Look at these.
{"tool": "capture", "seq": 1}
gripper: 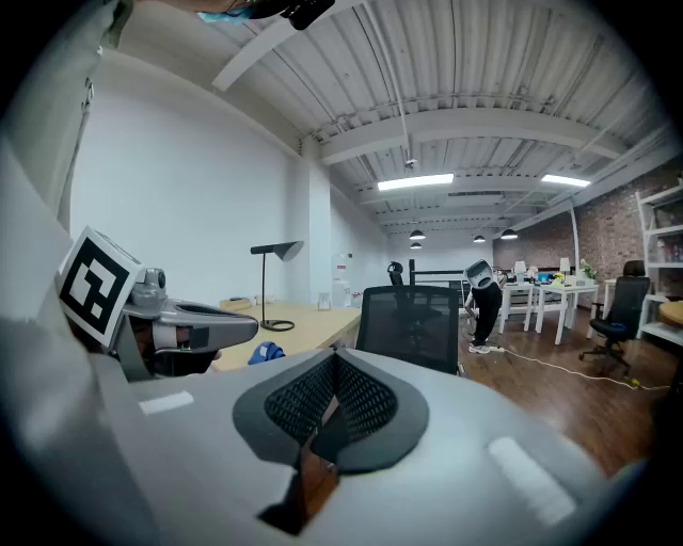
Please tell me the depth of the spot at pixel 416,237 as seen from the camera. 15 feet
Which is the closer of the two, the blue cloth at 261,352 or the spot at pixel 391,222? the blue cloth at 261,352
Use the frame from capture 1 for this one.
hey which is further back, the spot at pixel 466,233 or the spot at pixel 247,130 the spot at pixel 466,233
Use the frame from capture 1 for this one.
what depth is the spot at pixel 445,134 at 4 feet
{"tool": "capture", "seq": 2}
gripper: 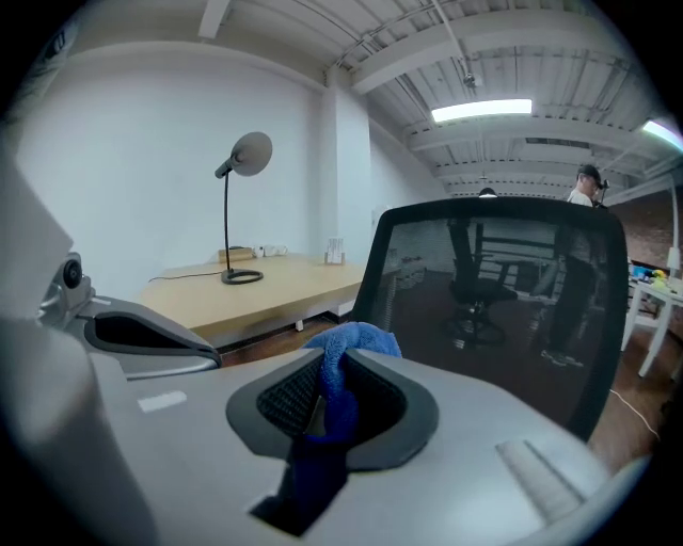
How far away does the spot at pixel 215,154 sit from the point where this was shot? 3 feet
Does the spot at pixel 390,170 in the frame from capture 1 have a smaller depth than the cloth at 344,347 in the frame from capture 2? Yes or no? no
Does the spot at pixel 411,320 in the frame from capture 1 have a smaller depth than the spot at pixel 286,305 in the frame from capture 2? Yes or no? no
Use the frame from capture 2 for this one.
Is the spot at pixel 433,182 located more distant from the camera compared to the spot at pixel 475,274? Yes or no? yes
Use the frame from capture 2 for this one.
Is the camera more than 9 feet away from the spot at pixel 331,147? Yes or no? no
